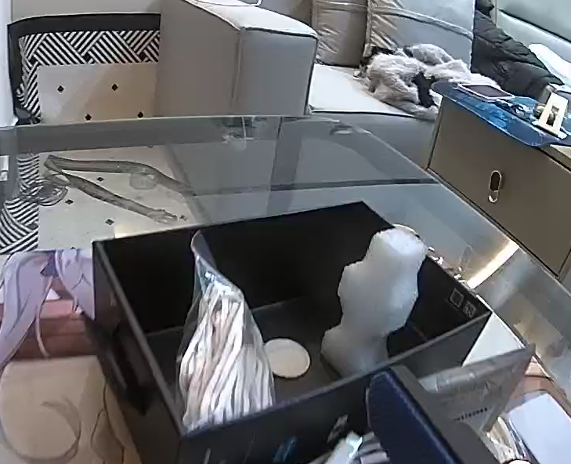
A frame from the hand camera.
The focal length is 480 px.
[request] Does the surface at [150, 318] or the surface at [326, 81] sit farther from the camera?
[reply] The surface at [326, 81].
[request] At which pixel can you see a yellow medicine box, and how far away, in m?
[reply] No yellow medicine box in view, so I can't say.
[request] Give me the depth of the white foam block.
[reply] 0.24 m.
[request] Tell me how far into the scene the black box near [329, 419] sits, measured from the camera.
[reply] 0.19 m.
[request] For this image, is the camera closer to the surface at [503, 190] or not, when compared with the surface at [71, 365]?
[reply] No.
